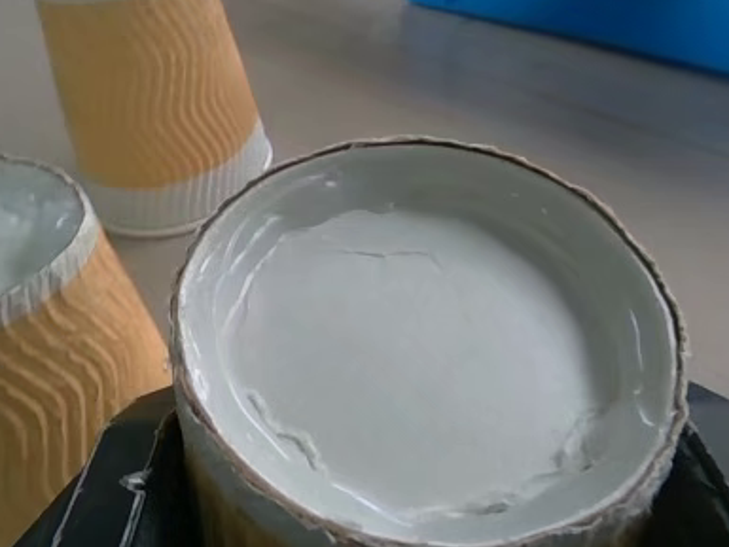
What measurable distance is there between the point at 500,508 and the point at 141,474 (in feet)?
0.112

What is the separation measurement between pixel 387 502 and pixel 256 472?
0.012 metres

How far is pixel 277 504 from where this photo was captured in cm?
6.2

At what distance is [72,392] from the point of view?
0.434 ft

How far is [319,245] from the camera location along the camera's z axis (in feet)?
0.277

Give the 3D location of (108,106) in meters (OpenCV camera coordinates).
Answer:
(-0.076, -0.049, 0.219)

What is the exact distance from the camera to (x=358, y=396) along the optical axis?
2.84 inches

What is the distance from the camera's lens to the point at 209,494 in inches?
2.77

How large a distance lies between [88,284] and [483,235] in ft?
0.261

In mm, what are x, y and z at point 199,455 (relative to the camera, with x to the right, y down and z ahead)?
(-16, 17, 69)

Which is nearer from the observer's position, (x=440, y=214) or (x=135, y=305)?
(x=440, y=214)

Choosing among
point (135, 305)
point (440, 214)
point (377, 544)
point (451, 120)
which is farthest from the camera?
point (451, 120)

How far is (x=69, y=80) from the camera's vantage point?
0.220m

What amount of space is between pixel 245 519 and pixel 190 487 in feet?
0.046

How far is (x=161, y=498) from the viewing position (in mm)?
72

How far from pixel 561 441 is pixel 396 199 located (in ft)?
0.112

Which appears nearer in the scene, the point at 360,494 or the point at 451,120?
the point at 360,494

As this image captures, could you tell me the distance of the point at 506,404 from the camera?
0.073 meters

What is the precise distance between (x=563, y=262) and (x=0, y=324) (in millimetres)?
91

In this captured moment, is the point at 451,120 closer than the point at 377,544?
No

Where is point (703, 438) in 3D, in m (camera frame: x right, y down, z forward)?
(0.033, 0.016, 0.074)

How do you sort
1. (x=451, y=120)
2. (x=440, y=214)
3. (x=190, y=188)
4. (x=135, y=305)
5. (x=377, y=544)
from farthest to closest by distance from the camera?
(x=451, y=120)
(x=190, y=188)
(x=135, y=305)
(x=440, y=214)
(x=377, y=544)

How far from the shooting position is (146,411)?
0.082m
